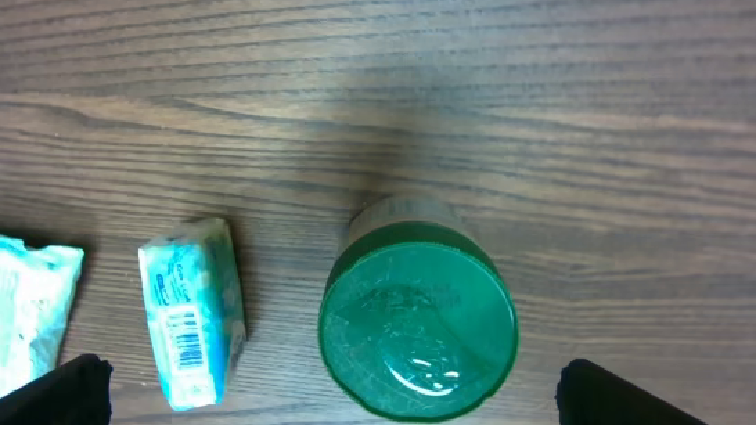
Question: Would you say the teal packet seen at column 187, row 259 is left or right of the gripper?
Answer: left

Question: Left of the end effector or right of it, where's the green cap seen at column 418, row 321?
Answer: right

Question: Measured only along the gripper's pointing direction, how far away from the fingertips is the teal packet seen at column 187, row 259 in millimeters? Leave out the unit.
Answer: 88

Question: How far forward, along the gripper's axis, is the green cap seen at column 418, row 321 from the tips of the jaws in millimeters? Leave out the unit.
Answer: 40

